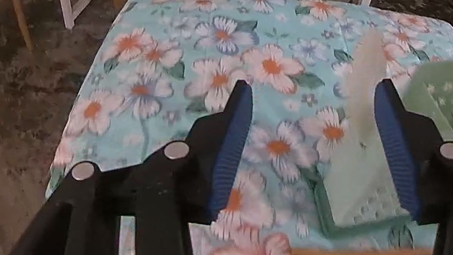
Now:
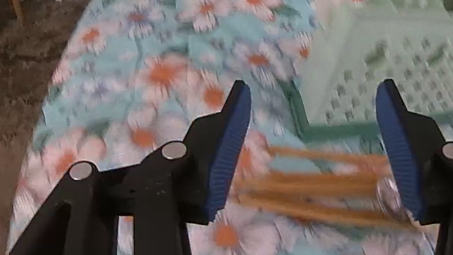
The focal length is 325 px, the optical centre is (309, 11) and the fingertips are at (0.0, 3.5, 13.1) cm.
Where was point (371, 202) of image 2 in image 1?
out of view
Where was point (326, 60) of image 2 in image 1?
[360, 176]
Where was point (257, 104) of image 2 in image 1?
[278, 203]
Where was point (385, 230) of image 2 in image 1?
out of view
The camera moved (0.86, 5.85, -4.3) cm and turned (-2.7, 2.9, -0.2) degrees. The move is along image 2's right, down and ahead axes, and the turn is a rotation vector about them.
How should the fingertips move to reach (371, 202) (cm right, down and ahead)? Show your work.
Same point in image 1: out of view, so can't triangulate
Depth ≈ 22.0 cm
Right of the camera ≈ 4.9 cm
Down from the camera ≈ 14.9 cm
Offset = (right, down, depth) - fingertips = (4.9, 14.9, 22.0) - (0.0, 3.5, 13.1) = (4.9, 11.4, 8.9) cm
Would closing now pinch that exact spot? no
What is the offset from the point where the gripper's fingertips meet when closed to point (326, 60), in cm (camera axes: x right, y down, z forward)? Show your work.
Same point in image 1: (360, 176)
Lens distortion: too large to triangulate
Depth ≈ 23.5 cm
Right of the camera = (x - centre x) * depth / focal length = (326 - 309) * 23.5 / 325 = 1.2 cm
Down from the camera = (y - centre y) * depth / focal length = (60 - 11) * 23.5 / 325 = 3.5 cm
Offset = (right, down, depth) - fingertips = (1.2, 3.5, 23.5) - (0.0, 3.5, 13.1) = (1.2, 0.0, 10.4) cm
Would closing now pinch that exact spot? no
